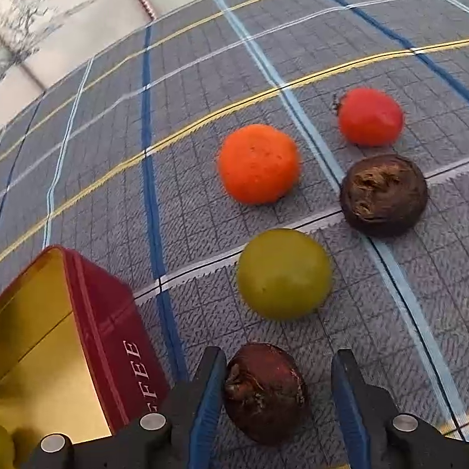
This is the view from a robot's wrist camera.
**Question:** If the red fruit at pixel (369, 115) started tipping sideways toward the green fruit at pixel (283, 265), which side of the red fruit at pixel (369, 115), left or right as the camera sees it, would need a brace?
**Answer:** left

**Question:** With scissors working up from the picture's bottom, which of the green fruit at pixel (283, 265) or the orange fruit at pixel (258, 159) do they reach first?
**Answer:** the green fruit

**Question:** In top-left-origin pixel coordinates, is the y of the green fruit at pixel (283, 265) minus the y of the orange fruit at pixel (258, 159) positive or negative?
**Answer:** positive

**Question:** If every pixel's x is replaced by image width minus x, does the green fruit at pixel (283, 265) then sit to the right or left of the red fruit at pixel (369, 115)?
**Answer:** right

